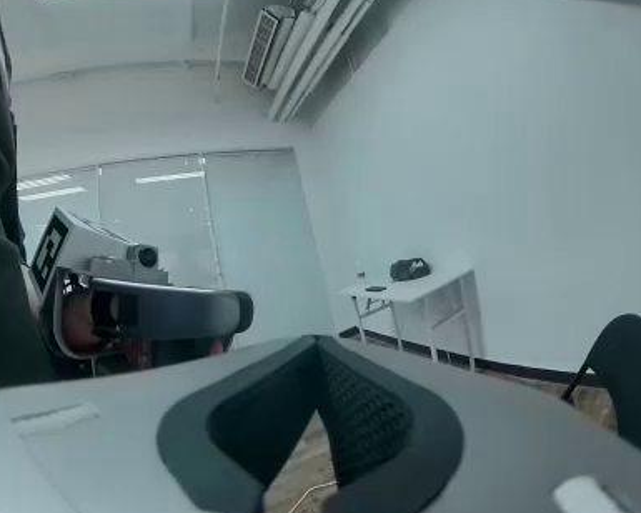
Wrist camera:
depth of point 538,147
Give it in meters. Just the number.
1.000
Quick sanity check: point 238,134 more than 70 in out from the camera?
yes
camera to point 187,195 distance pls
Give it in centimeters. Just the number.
244.8
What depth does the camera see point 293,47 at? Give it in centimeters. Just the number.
179.1
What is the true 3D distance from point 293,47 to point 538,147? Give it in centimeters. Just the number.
210.8
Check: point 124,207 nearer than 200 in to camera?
yes
